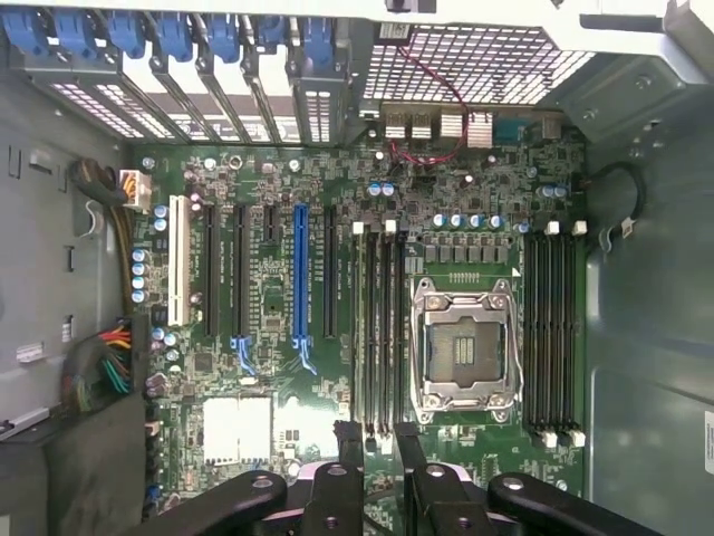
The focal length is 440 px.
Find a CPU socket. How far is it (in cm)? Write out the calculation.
Position in the image: (464, 357)
Edges: (465, 293), (467, 410)
Size in pixels = √((467 − 465)² + (410 − 293)²) = 117 px
Actual size ≈ 8.3 cm
Distance from the camera = focal length × actual size ÷ size in pixels = 440 × 8.3 ÷ 117 = 31.2 cm
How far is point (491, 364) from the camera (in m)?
0.316
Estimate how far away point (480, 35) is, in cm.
20.0
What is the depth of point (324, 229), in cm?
31.1
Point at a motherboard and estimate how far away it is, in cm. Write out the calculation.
Position in the image: (318, 287)
Edges: (154, 326), (581, 316)
Size in pixels = √((581 − 154)² + (326 − 316)²) = 427 px
Actual size ≈ 30.6 cm
Distance from the camera = focal length × actual size ÷ size in pixels = 440 × 30.6 ÷ 427 = 31.5 cm
